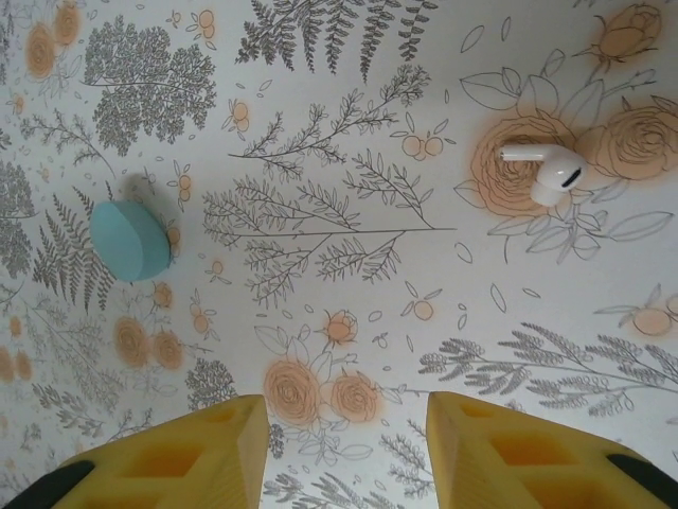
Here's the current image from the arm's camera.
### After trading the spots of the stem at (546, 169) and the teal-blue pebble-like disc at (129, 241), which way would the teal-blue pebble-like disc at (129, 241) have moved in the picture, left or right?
Right

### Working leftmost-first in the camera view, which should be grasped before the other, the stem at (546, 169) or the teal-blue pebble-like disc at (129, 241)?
The teal-blue pebble-like disc

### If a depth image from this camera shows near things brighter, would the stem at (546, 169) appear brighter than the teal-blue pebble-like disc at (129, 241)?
Yes

